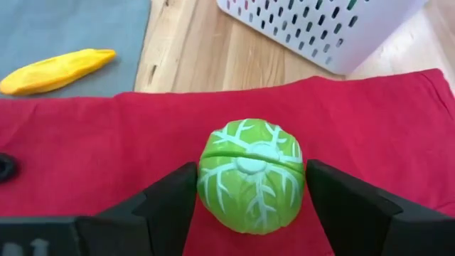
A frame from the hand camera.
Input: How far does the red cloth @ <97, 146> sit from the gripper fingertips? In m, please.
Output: 0.084 meters
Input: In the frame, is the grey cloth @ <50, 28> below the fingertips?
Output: no
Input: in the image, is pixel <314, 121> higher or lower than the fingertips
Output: higher
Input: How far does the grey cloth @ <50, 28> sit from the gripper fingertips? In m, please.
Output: 0.178 meters
